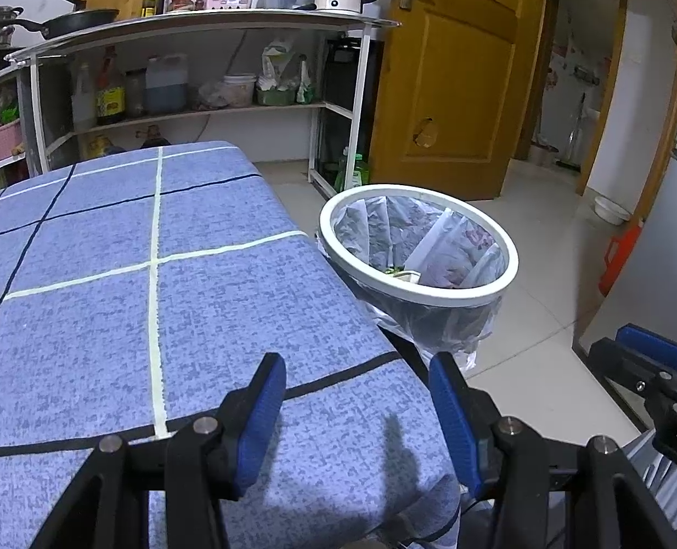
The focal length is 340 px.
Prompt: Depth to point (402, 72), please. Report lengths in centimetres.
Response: ~102.2 cm

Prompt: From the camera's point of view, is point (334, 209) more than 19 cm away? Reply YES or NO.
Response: YES

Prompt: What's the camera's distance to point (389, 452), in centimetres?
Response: ~14.9 cm

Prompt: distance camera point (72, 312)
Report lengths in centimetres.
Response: ~19.6 cm

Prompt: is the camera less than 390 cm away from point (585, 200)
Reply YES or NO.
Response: YES

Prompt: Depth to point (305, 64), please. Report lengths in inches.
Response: ~41.5 in

